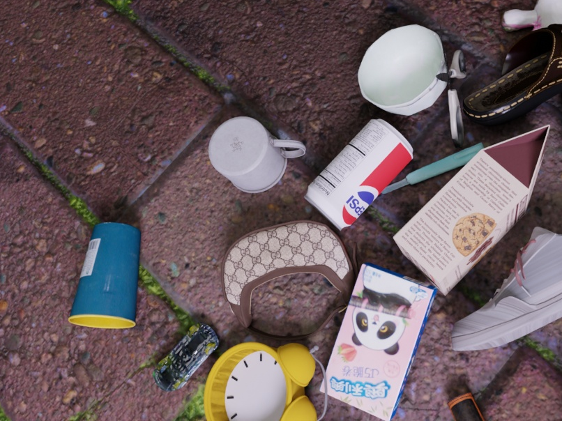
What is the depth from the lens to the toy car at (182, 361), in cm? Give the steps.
Edges: (212, 328), (158, 387)
Real size across the line of sight: about 9.6 cm
Size in pixels = sqrt((212 - 158)^2 + (387 - 328)^2) = 80 px
Focal length: about 640 px
Depth = focal length * real size / size in pixels = 640 * 9.6 / 80 = 76.8 cm
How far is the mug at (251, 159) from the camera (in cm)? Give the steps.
Edges: (211, 136), (284, 173)
Real size across the line of sight: about 10.5 cm
Size in pixels = sqrt((284 - 211)^2 + (173 - 136)^2) = 82 px
Depth = focal length * real size / size in pixels = 640 * 10.5 / 82 = 82.0 cm
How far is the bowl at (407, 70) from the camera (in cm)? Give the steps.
Edges: (406, 25), (406, 116)
Real size across the line of sight: about 11.5 cm
Size in pixels = 116 - 25 = 91 px
Depth = focal length * real size / size in pixels = 640 * 11.5 / 91 = 80.9 cm
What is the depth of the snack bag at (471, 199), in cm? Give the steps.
Edges: (412, 263), (549, 126)
Real size across the line of sight: about 22.0 cm
Size in pixels = sqrt((549 - 412)^2 + (263 - 126)^2) = 194 px
Depth = focal length * real size / size in pixels = 640 * 22.0 / 194 = 72.6 cm
